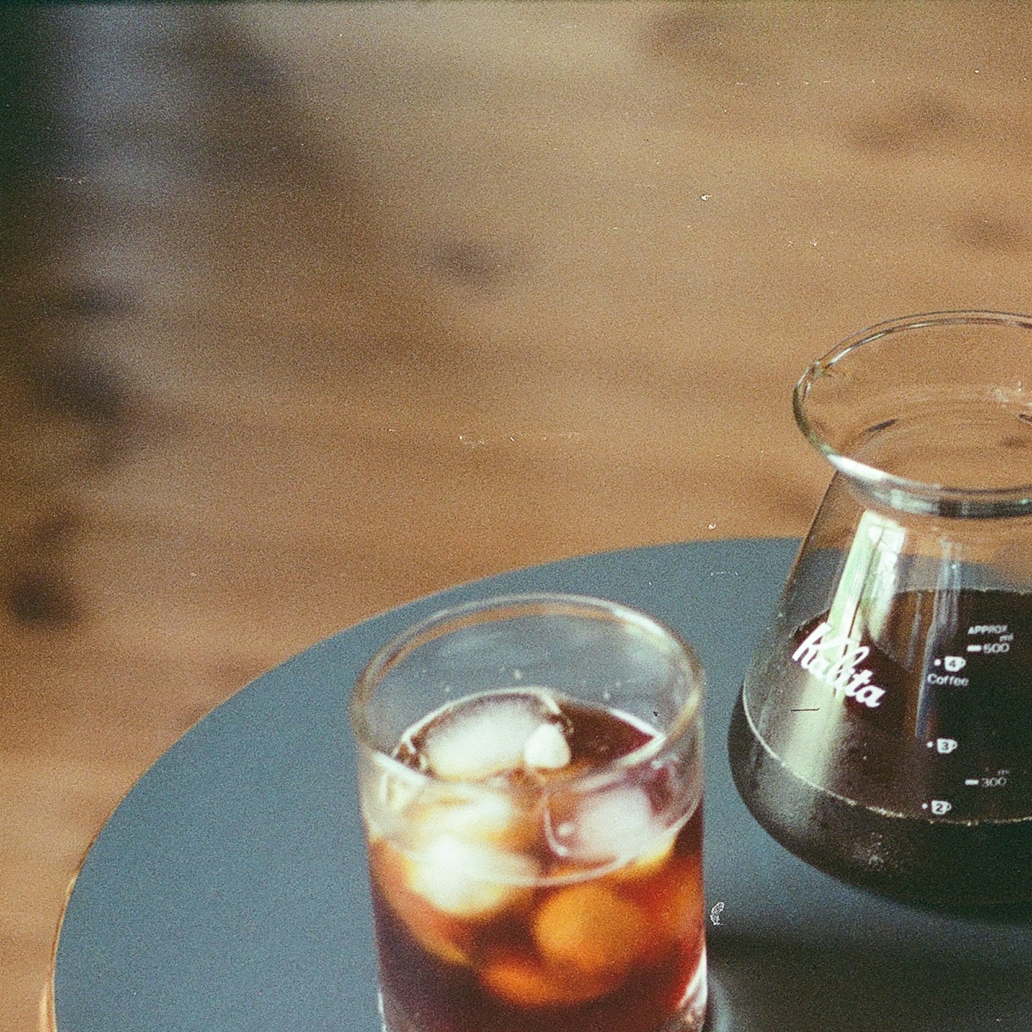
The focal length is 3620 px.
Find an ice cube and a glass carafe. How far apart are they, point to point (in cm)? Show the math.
Ice cube: at (482, 733), depth ≈ 90.0 cm
Glass carafe: at (987, 626), depth ≈ 94.0 cm
Offset in the image plane ≈ 12.8 cm
Depth offset = 94.0 - 90.0 = 4.0 cm
Total distance = sqrt(offset in the image plane^2 + depth offset^2) = sqrt(12.8^2 + 4.0^2) = 13.4 cm
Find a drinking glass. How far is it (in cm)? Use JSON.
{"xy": [537, 849], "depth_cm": 86.3}
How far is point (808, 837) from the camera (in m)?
0.968
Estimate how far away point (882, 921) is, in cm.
96.9
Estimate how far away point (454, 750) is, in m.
0.896
